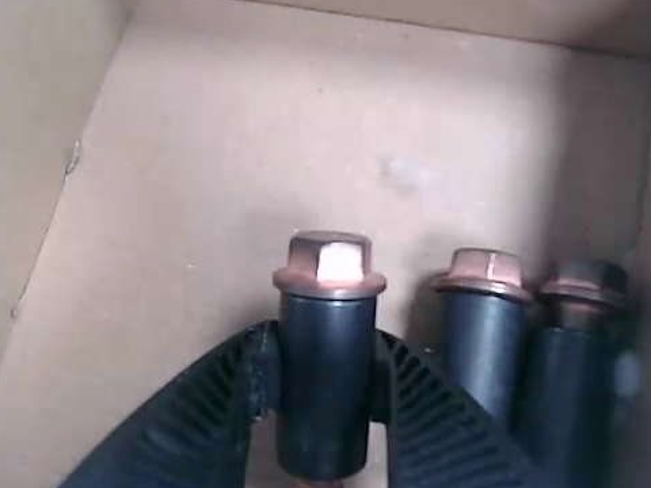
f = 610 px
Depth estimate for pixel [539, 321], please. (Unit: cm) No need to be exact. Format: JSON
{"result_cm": 14}
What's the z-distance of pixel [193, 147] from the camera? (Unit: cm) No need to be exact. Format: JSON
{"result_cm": 17}
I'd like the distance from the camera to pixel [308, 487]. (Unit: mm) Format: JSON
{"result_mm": 123}
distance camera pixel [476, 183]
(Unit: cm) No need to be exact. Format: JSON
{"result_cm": 15}
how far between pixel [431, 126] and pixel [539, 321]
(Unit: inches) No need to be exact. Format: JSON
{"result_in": 2}
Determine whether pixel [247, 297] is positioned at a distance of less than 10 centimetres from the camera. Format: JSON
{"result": false}
